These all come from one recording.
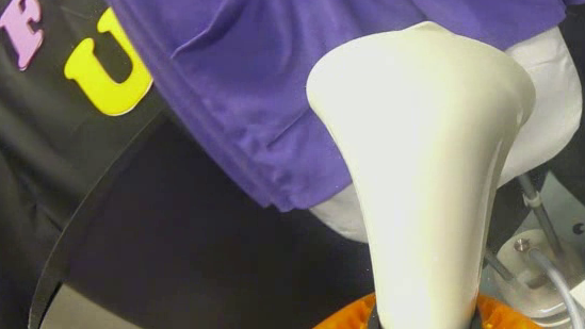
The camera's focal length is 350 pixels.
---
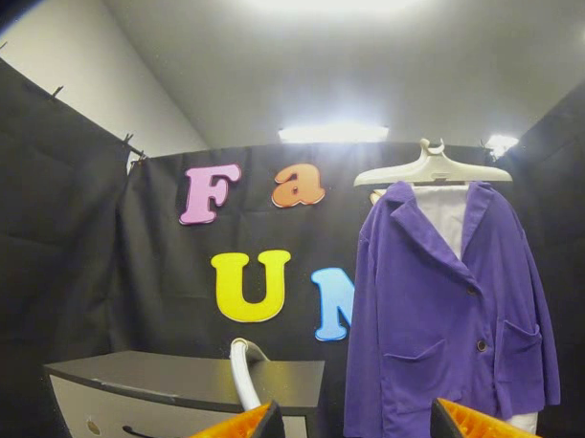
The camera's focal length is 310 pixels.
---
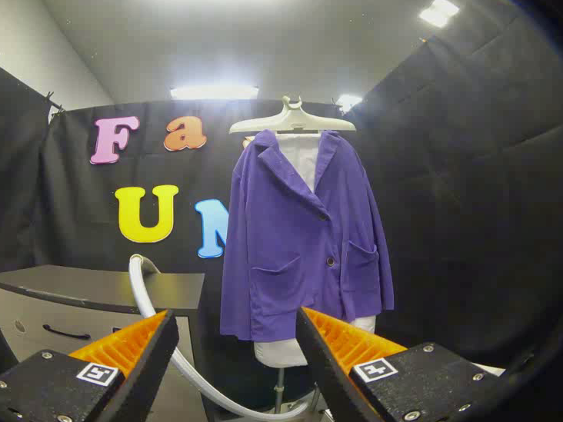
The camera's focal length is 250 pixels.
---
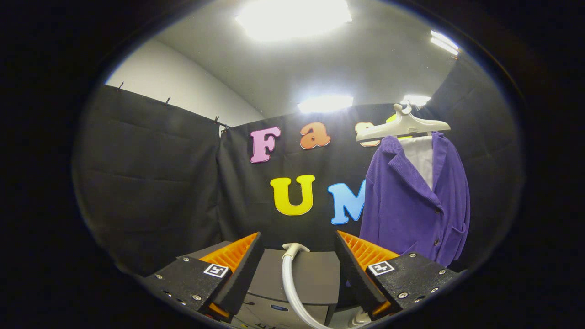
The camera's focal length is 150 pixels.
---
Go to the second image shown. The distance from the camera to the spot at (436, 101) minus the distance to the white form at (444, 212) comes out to 206.4 cm.
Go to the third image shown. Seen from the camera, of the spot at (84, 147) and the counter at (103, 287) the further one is the spot at (84, 147).
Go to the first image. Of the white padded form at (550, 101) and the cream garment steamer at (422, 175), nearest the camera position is the cream garment steamer.
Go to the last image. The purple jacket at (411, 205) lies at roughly 30.7 cm from the camera.
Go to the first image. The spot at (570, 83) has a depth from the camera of 23.7 cm.
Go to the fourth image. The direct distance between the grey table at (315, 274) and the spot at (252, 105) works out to 304.9 cm.
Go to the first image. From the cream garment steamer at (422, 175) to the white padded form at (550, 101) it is 24.2 cm.
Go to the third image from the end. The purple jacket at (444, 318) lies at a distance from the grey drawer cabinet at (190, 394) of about 46.4 cm.
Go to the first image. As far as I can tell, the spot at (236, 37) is 28.3 cm from the camera.
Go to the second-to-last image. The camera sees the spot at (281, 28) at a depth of 186.5 cm.
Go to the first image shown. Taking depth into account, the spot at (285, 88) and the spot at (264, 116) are 3.6 cm apart.
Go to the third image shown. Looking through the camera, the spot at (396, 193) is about 112.4 cm away.
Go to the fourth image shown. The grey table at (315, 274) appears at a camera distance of 31.8 cm.
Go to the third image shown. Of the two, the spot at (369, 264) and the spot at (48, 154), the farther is the spot at (48, 154).
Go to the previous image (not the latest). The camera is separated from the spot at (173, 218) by 107.2 cm.
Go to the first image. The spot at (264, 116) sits 31.3 cm from the camera.
